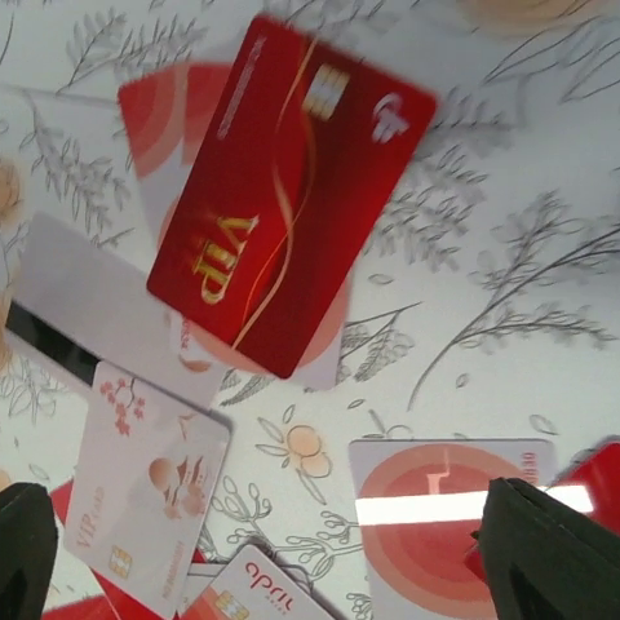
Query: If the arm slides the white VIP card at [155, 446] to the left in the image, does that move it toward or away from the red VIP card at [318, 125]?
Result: away from
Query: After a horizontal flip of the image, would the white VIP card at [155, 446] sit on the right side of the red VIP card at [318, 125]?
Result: yes
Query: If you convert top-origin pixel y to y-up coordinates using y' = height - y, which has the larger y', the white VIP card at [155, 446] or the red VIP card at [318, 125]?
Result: the red VIP card
